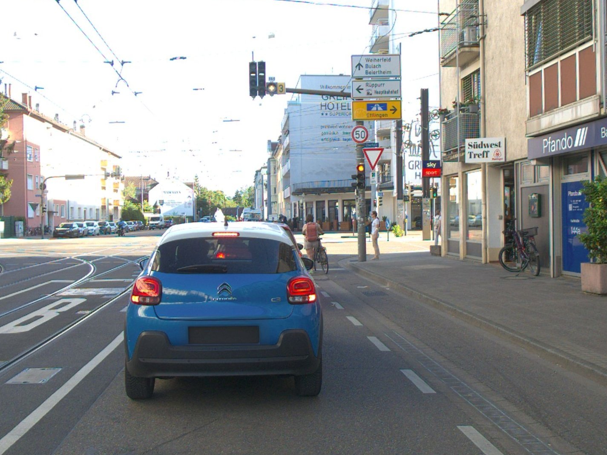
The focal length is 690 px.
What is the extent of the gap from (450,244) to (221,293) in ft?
60.6

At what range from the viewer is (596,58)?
39.4 feet

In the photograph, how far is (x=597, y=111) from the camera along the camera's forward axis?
11.9 m

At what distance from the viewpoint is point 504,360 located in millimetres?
7434

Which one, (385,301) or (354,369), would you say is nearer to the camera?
(354,369)

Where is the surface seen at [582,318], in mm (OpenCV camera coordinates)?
(3717, 1158, 9193)

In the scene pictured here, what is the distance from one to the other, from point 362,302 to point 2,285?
877 cm

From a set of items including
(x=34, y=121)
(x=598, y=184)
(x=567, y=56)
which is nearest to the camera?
(x=598, y=184)

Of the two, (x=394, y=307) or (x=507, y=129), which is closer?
(x=394, y=307)

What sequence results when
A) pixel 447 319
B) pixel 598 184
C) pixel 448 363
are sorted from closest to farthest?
1. pixel 448 363
2. pixel 447 319
3. pixel 598 184

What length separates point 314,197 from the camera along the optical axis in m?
73.9

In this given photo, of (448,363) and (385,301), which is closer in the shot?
(448,363)

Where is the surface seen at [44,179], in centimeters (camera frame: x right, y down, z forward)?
(-2825, -499, 7465)

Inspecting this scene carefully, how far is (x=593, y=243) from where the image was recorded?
38.2 ft

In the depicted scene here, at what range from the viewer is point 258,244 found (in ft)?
18.7

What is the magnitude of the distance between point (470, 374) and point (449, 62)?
1513cm

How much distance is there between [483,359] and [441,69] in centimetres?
1712

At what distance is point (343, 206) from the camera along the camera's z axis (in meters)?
70.6

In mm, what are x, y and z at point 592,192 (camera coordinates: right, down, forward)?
(4934, -575, 11755)

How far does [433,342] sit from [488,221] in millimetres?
10933

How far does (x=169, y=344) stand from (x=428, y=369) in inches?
118

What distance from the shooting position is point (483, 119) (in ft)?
62.4

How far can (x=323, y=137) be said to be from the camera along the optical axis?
74.1 metres
